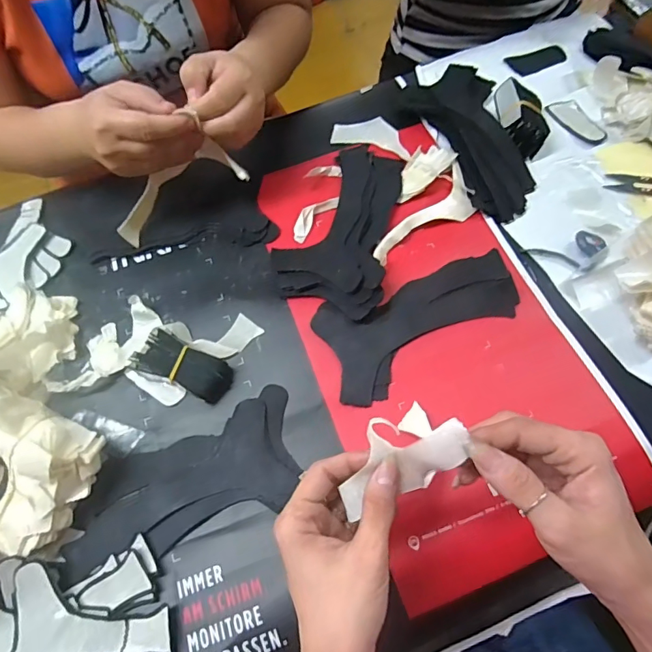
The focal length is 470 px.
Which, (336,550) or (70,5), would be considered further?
(70,5)

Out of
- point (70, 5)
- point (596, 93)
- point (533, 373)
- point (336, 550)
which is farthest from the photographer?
point (596, 93)

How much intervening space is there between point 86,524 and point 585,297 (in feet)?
1.635

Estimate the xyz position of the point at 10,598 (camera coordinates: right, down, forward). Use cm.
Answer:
(-23.7, 20.4, 35.1)

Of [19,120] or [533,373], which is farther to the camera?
[19,120]

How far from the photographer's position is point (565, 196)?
49.3 cm

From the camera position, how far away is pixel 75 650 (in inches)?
13.58

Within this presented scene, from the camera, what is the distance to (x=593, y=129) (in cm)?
52.8

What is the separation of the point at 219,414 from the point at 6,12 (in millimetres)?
436

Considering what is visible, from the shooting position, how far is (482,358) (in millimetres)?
427

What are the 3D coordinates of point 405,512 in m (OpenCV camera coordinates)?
(0.063, 0.147, 0.369)

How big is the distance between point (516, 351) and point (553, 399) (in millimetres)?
52

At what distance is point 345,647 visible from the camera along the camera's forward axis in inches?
9.64

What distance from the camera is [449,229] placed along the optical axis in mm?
485

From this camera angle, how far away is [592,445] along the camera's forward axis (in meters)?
0.260

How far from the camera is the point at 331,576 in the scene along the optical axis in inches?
10.16

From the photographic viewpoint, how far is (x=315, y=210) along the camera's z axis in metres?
0.498

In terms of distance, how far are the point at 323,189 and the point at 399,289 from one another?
0.495 ft

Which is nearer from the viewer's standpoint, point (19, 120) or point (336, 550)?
point (336, 550)

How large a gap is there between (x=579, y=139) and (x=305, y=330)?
0.378m

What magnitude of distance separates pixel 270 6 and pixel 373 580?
0.618 metres

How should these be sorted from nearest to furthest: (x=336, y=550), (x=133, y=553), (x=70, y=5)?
(x=336, y=550)
(x=133, y=553)
(x=70, y=5)

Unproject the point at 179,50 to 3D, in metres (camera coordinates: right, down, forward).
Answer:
(-0.160, -0.301, 0.511)
